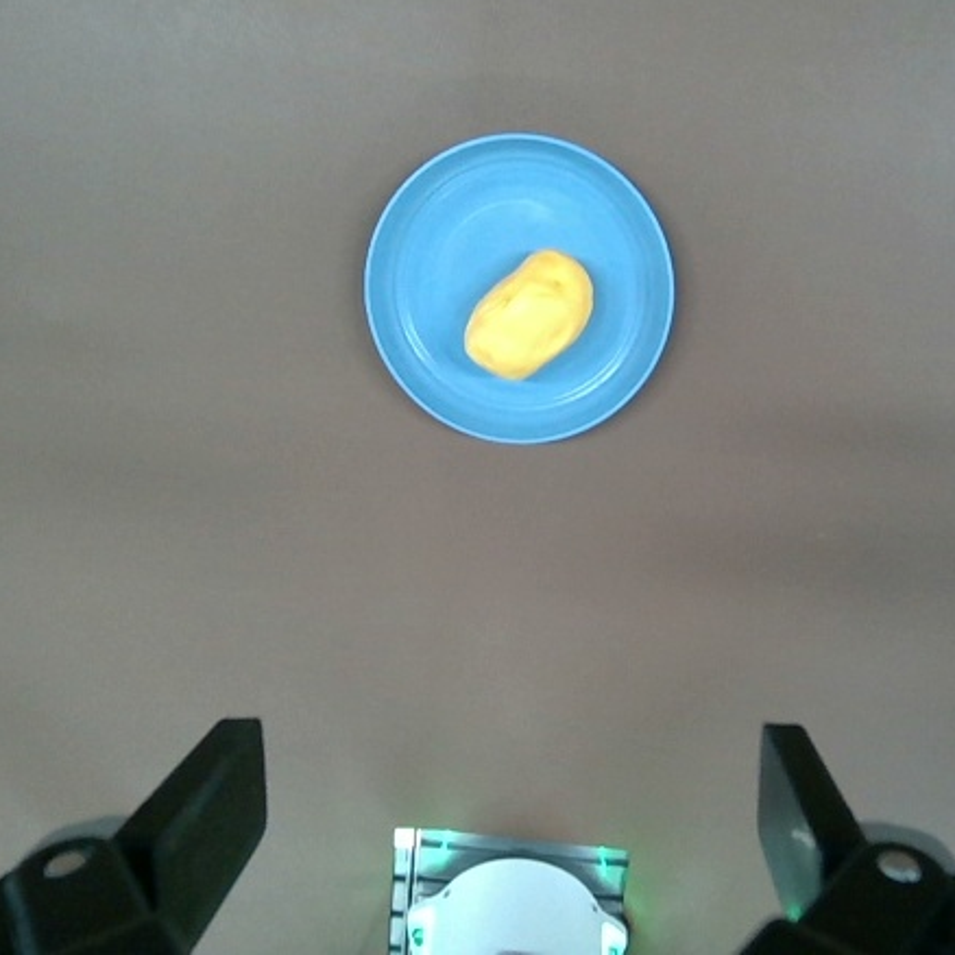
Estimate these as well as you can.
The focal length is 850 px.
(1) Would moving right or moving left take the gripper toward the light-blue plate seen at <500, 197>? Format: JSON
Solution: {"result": "left"}
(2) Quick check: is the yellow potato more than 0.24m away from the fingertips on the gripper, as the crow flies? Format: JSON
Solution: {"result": true}
